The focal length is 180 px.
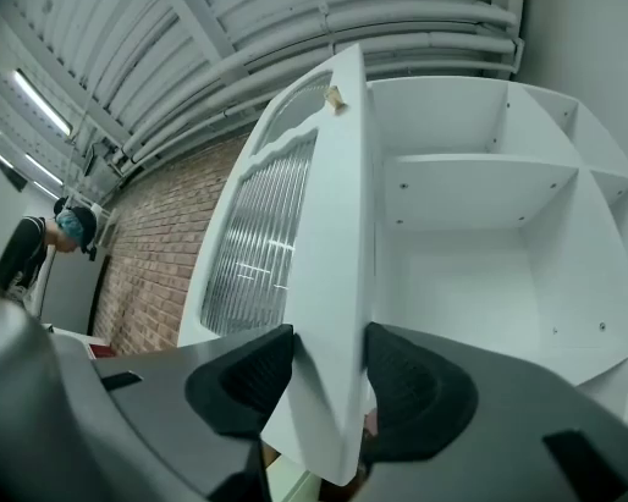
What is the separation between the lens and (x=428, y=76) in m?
0.296

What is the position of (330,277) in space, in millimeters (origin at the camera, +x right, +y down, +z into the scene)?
(10, 16, 112)

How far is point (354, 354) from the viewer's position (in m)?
0.097

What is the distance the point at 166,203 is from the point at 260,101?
96.6 cm

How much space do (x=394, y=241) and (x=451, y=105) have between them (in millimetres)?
421

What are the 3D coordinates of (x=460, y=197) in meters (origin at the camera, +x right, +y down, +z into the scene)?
(0.272, -0.097, 0.275)

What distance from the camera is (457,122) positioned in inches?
14.57

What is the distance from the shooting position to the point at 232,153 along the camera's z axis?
1.037 metres

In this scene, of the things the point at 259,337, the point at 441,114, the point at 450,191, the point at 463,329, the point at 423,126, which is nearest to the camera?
the point at 259,337

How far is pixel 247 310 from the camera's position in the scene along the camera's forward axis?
0.573ft

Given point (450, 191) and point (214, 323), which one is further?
point (450, 191)

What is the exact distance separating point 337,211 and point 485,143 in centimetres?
67.6

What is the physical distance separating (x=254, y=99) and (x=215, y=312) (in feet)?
4.345

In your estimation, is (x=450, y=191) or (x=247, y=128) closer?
(x=450, y=191)

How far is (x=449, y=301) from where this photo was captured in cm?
35.0

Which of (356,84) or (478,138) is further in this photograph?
(478,138)

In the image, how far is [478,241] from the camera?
35.7 cm

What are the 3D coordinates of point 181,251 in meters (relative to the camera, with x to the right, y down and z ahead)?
(-0.682, 0.010, 0.858)

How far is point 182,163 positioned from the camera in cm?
134.4

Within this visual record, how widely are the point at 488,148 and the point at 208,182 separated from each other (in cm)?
135.4

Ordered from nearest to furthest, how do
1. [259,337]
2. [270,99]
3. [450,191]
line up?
[259,337] → [450,191] → [270,99]

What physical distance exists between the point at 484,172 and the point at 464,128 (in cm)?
34.4

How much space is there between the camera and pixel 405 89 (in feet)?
1.113
